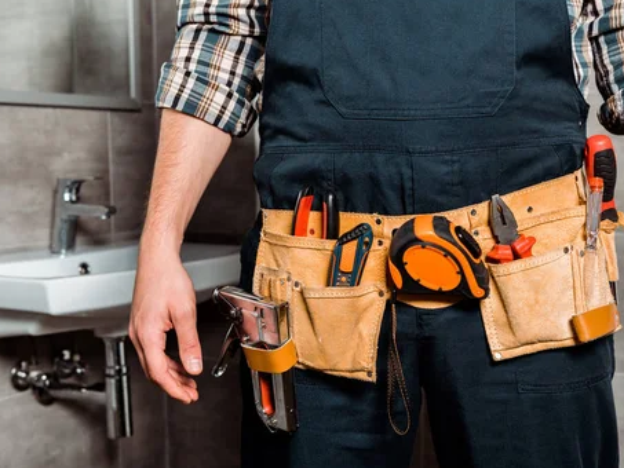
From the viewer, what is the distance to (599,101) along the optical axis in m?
1.56

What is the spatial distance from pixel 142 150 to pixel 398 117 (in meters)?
1.25

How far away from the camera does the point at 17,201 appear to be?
1.70 m

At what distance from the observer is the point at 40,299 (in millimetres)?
1356

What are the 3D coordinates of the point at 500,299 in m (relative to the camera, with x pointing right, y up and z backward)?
(0.20, -0.07, -0.87)

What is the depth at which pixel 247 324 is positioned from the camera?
0.94 metres

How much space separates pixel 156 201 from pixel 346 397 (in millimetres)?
319

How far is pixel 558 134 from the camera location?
2.96ft

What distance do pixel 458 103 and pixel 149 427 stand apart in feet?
4.78

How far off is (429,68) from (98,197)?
3.91ft

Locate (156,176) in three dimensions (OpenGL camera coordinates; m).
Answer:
(-0.19, 0.07, -1.01)

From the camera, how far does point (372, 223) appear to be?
0.89 metres

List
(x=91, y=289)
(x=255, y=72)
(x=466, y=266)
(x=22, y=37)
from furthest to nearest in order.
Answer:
(x=22, y=37) → (x=91, y=289) → (x=255, y=72) → (x=466, y=266)

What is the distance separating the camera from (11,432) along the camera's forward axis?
5.59 ft

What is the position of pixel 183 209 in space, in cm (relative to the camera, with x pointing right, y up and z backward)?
(-15, 3, -99)

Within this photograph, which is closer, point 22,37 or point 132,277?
point 132,277

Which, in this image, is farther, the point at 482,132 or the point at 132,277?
the point at 132,277

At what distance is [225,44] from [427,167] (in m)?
0.33

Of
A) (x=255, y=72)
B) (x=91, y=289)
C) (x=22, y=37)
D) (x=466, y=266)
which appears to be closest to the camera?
(x=466, y=266)

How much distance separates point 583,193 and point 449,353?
8.9 inches

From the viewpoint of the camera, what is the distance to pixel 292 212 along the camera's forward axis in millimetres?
942

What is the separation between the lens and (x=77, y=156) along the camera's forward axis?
1843 millimetres
